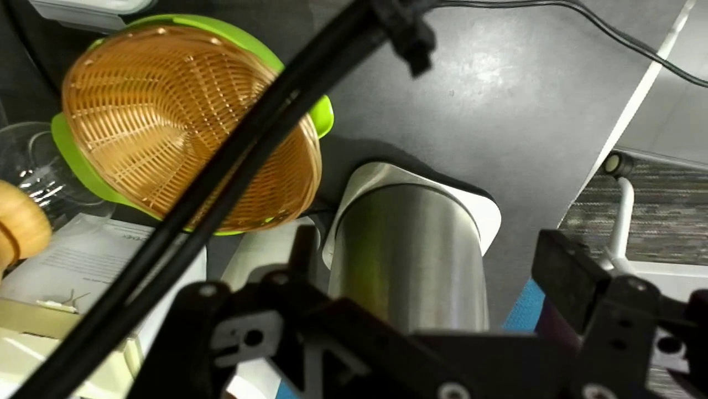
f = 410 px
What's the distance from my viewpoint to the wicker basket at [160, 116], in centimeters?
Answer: 35.1 centimeters from the camera.
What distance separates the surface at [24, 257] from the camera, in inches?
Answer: 14.9 inches.
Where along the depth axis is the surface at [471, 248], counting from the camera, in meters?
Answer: Somewhere near 0.372 meters.
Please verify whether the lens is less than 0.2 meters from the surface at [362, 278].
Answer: no
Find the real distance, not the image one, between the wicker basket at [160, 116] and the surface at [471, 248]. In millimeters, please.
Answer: I get 299 millimeters.
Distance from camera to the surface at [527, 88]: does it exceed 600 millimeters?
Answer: no
